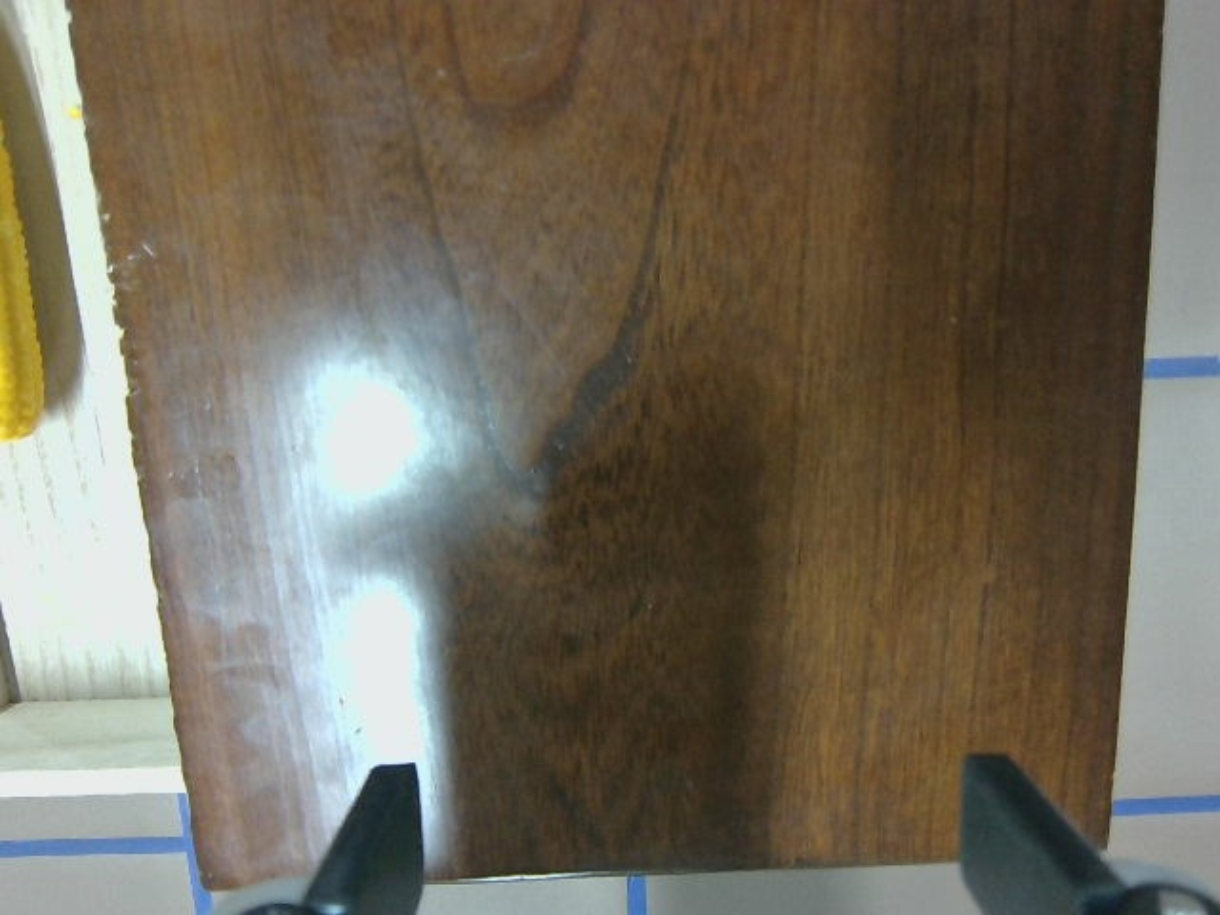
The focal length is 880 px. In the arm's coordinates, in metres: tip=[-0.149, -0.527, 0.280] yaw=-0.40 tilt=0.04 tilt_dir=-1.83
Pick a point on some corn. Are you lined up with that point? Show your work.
Corn: pixel (20, 338)
Spot straight below the gripper: (661, 631)
Offset right in the picture ≈ -0.205 m
Offset up in the picture ≈ 0.082 m
Picture right, in the arm's axes = (cos(yaw), sin(yaw)) = (cos(-0.40), sin(-0.40)) = (0.921, -0.389)
Picture up, in the arm's axes = (-sin(yaw), cos(yaw)) = (0.389, 0.921)
Move = offset right × picture right + offset up × picture up = -0.205 × (0.921, -0.389) + 0.082 × (0.389, 0.921) = (-0.157, 0.155) m
Target = tip + move = (-0.149, -0.527) + (-0.157, 0.155) = (-0.306, -0.372) m
Length of the move = √((-0.157)² + 0.155²) = 0.221 m
Lined up (within 0.02 m)? 0.221 ≥ 0.02, so no
